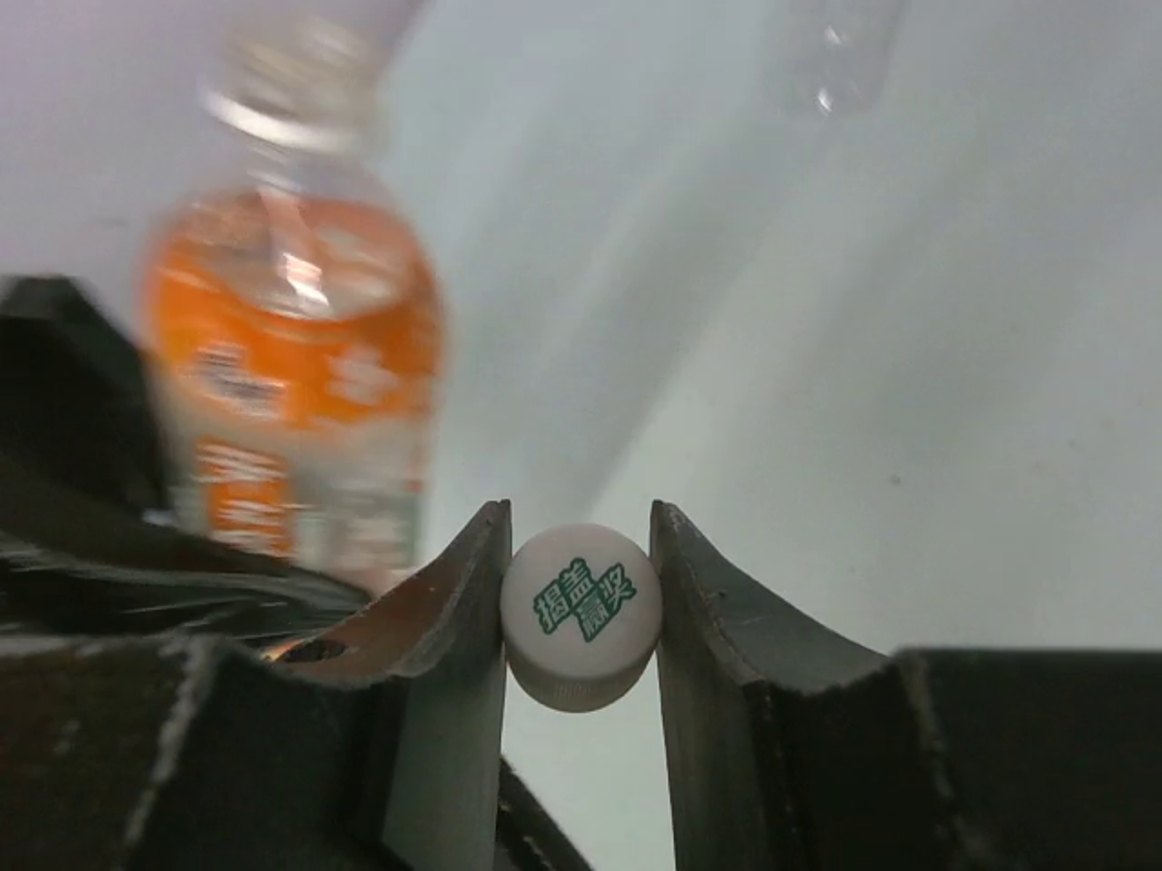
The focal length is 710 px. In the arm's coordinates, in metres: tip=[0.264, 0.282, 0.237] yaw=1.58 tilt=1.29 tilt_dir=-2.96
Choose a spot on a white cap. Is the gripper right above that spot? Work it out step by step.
White cap: at (583, 590)
Going straight down, the gripper lands at: (834, 618)
Offset right in the image ≈ 0.012 m (measured parallel to the ground, though from here the point appears left of the landing spot)
Offset up in the image ≈ -0.018 m (measured parallel to the ground, though from here the point appears above the landing spot)
Image right, in the arm's axes = (cos(yaw), sin(yaw)) = (cos(1.58), sin(1.58)) = (-0.009, 1.000)
Image up, in the arm's axes = (-sin(yaw), cos(yaw)) = (-1.000, -0.009)
Move = offset right * image right + offset up * image up = 0.012 * (-0.009, 1.000) + (-0.018) * (-1.000, -0.009) = (0.018, 0.012) m
Target = tip + move = (0.264, 0.282) + (0.018, 0.012) = (0.282, 0.294) m
Length of the move = sqrt(0.018^2 + 0.012^2) = 0.022 m
Lined up (within 0.02 m)? 0.022 >= 0.02, so no
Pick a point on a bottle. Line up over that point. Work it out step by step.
Bottle: at (296, 313)
Going straight down, the gripper lands at: (834, 618)
Offset right in the image ≈ -0.040 m
Offset up in the image ≈ 0.037 m
Image right, in the arm's axes = (cos(yaw), sin(yaw)) = (cos(1.58), sin(1.58)) = (-0.009, 1.000)
Image up, in the arm's axes = (-sin(yaw), cos(yaw)) = (-1.000, -0.009)
Move = offset right * image right + offset up * image up = -0.040 * (-0.009, 1.000) + 0.037 * (-1.000, -0.009) = (-0.037, -0.040) m
Target = tip + move = (0.264, 0.282) + (-0.037, -0.040) = (0.227, 0.242) m
Length of the move = sqrt((-0.037)^2 + (-0.040)^2) = 0.054 m
Lined up already (within 0.02 m)? 0.054 >= 0.02, so no
